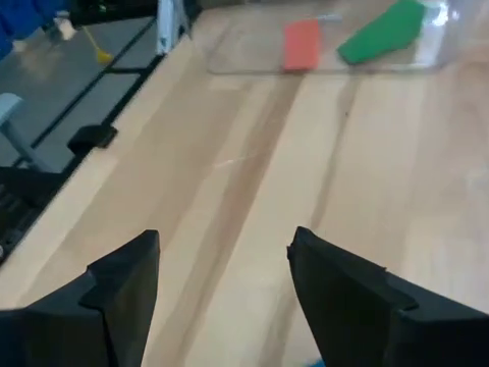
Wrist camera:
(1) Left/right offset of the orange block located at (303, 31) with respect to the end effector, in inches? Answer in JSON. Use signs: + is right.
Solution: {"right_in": 3.3}
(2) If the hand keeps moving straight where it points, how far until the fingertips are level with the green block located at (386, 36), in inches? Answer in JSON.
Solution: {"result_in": 8.3}
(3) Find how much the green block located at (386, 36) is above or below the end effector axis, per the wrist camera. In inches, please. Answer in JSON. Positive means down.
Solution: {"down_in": -3.0}
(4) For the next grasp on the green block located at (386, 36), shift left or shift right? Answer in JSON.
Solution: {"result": "right"}
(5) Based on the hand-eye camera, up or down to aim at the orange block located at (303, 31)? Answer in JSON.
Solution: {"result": "up"}
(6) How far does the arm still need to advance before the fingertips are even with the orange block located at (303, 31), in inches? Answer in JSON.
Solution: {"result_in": 9.1}
